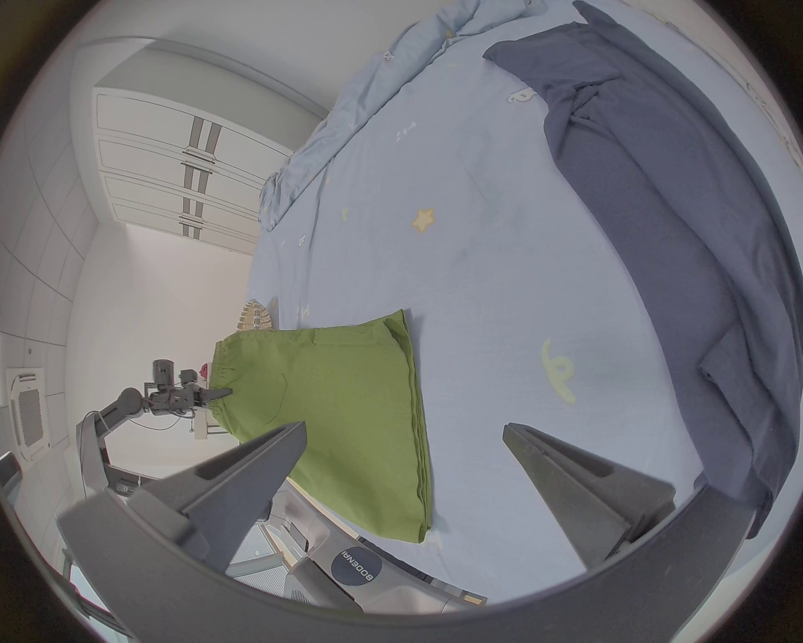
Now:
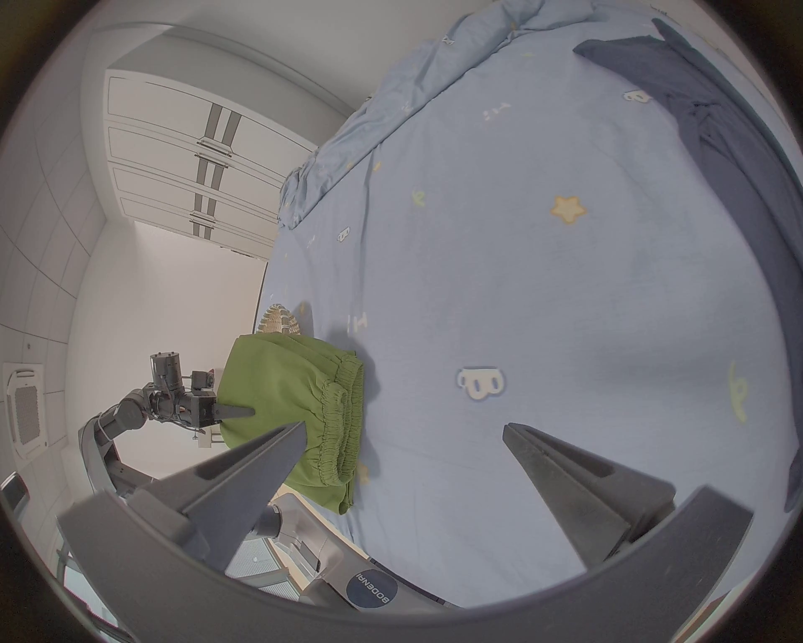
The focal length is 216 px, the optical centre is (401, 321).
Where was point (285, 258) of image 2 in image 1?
[264, 258]
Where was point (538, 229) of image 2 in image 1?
[402, 238]
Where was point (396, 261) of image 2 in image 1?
[327, 264]
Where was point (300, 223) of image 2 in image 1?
[276, 226]
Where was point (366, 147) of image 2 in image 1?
[323, 160]
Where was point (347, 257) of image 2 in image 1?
[301, 260]
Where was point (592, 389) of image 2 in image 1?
[418, 355]
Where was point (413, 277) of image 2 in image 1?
[334, 277]
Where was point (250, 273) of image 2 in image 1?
[238, 269]
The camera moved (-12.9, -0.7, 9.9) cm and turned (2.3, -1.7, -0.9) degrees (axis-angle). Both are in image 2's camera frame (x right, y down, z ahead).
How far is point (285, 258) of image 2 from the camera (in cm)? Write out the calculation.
Same point in image 1: (264, 258)
Lens distortion: too large to triangulate
Depth ≈ 84.4 cm
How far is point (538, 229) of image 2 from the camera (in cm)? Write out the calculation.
Same point in image 1: (402, 238)
Lens distortion: too large to triangulate
Depth ≈ 18.9 cm
